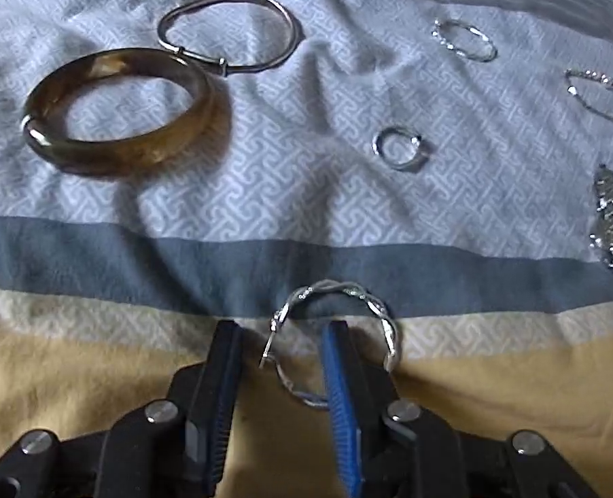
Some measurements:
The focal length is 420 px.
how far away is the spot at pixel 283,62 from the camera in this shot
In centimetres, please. 17.4
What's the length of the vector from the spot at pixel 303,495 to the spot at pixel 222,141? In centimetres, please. 11.6
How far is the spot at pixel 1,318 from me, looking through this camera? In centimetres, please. 10.0
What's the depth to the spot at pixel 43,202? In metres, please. 0.117
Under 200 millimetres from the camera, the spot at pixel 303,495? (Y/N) Y.
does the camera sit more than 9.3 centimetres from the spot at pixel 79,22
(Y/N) Y.
